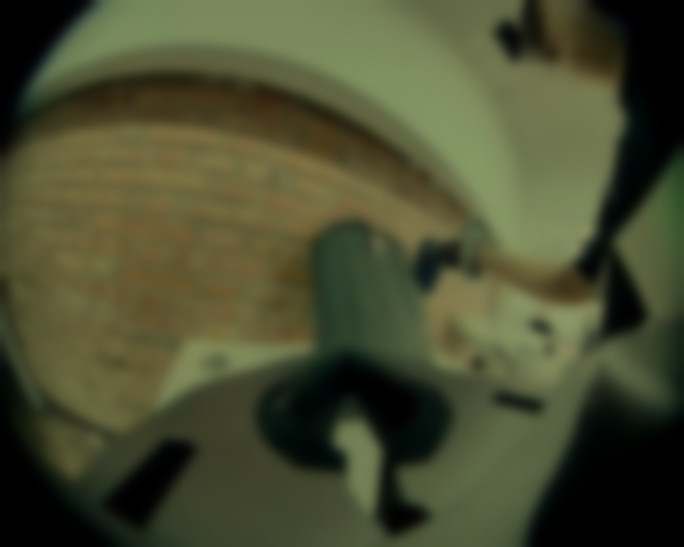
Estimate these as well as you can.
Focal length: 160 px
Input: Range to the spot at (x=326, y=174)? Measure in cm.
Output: 39.6
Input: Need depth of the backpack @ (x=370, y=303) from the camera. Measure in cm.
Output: 27.5
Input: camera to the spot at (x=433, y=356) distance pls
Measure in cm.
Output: 30.7
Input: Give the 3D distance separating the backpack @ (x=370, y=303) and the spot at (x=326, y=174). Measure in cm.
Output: 35.3
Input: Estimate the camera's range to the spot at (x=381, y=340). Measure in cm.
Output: 24.2
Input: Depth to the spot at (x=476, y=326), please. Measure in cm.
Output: 85.1
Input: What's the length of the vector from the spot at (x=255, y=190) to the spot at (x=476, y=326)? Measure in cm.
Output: 131.1
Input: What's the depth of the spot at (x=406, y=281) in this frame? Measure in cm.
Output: 36.0
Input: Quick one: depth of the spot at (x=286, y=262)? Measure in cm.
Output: 39.5
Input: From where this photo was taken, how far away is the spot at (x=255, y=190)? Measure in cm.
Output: 32.8
